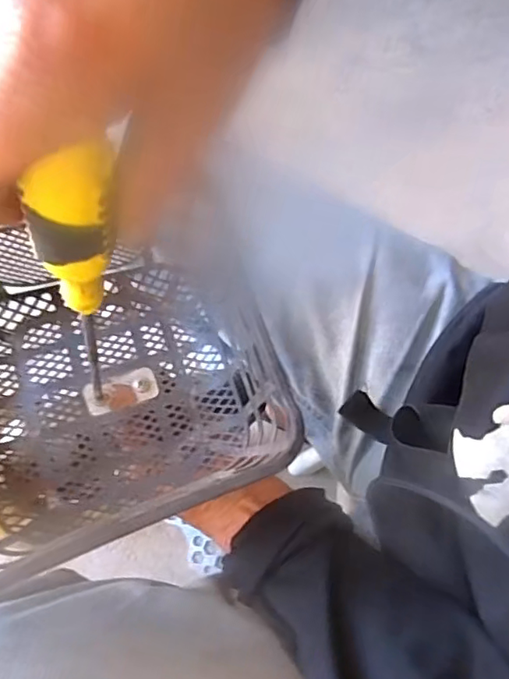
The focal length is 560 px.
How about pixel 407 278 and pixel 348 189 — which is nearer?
pixel 407 278

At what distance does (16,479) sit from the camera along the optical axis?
0.358 metres

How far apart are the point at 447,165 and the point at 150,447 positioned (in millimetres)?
876

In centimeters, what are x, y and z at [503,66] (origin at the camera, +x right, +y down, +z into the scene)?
(51.9, -56.7, 116.0)

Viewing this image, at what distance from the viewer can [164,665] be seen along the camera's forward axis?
30.5 centimetres

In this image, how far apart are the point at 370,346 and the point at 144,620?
0.807ft

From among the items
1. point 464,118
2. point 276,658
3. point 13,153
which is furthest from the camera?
point 464,118

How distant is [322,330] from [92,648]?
27.0 centimetres

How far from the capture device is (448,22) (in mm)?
1209

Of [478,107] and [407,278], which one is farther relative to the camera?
[478,107]

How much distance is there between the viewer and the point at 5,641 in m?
0.296

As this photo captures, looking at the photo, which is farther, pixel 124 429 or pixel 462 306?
pixel 462 306

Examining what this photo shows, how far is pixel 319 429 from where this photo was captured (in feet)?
1.632

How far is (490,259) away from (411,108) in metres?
0.375

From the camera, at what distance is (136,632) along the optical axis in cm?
31.8

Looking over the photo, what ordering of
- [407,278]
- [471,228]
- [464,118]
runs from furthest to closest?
1. [464,118]
2. [471,228]
3. [407,278]

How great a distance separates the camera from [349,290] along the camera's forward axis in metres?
0.436

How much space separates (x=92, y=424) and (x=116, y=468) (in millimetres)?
34

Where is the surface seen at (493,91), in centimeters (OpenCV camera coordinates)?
(48.6, -50.5, 113.7)

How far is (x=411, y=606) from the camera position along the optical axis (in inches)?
12.43

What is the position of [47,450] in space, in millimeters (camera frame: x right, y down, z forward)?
(-135, 73, 368)

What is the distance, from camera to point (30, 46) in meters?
0.126

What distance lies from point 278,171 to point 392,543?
817 millimetres
